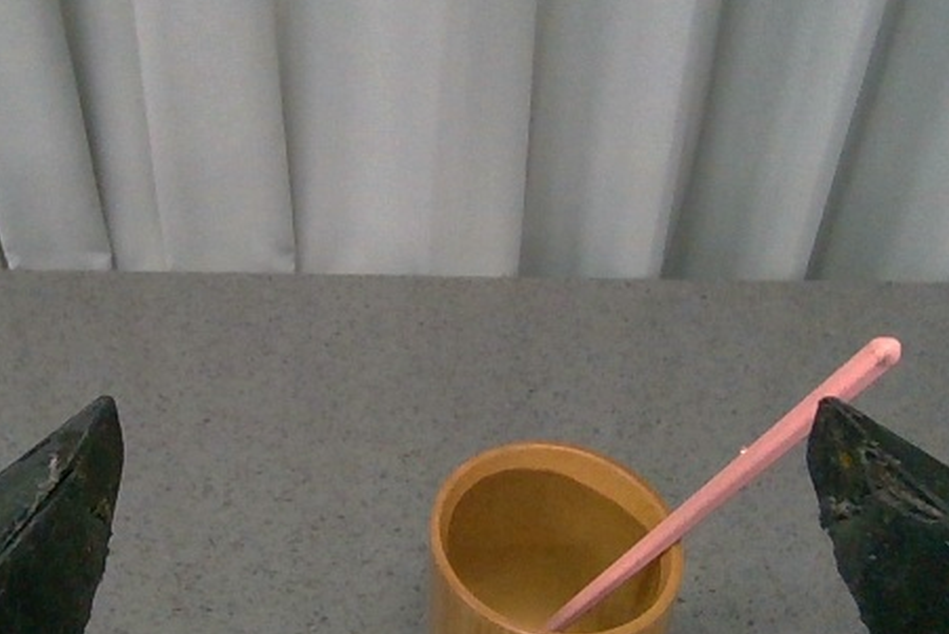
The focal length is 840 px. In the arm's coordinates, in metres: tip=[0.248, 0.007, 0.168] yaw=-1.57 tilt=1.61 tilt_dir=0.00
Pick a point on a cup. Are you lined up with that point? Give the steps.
Cup: at (531, 517)
Spot straight below the gripper: below the image
Offset right in the image ≈ 0.045 m
Offset up in the image ≈ 0.156 m
Image right, in the arm's axes = (cos(yaw), sin(yaw)) = (cos(-1.57), sin(-1.57)) = (0.001, -1.000)
Image up, in the arm's axes = (-sin(yaw), cos(yaw)) = (1.000, 0.001)
Move = offset right * image right + offset up * image up = 0.045 * (0.001, -1.000) + 0.156 * (1.000, 0.001) = (0.156, -0.045) m
Target = tip + move = (0.248, 0.007) + (0.156, -0.045) = (0.404, -0.038) m
Length of the move = sqrt(0.156^2 + (-0.045)^2) = 0.162 m
Lined up (within 0.02 m)? 0.162 >= 0.02, so no
